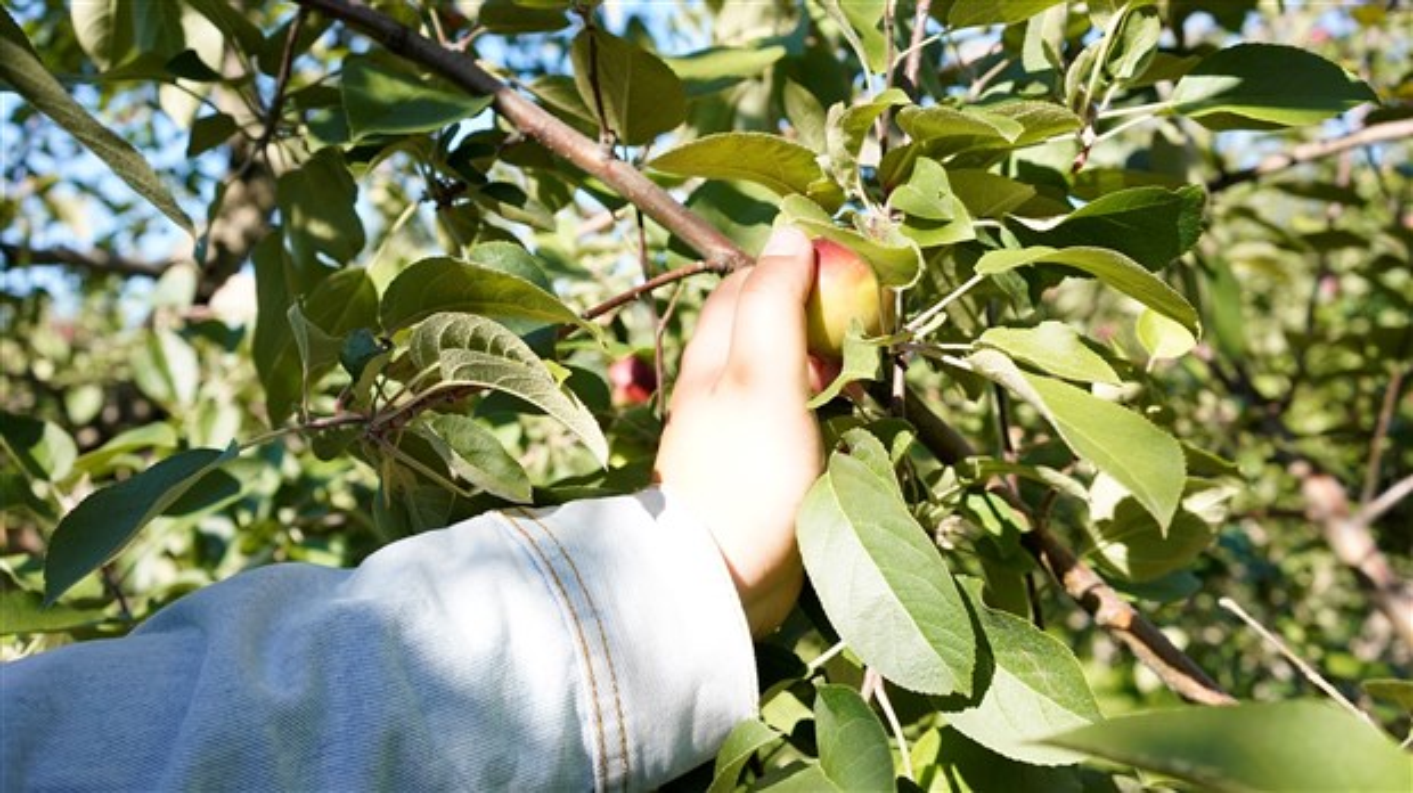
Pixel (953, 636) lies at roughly 0.653 metres from the camera.
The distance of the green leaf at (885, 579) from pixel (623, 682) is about 0.099 metres.
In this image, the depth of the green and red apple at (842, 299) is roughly 0.755 metres.
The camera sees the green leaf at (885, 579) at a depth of 0.661 metres.
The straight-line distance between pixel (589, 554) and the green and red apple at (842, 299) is 0.131 metres.
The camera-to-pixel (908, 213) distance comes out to 0.727 metres.
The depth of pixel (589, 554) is 0.716 metres.
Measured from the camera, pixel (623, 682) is 0.699 metres away.
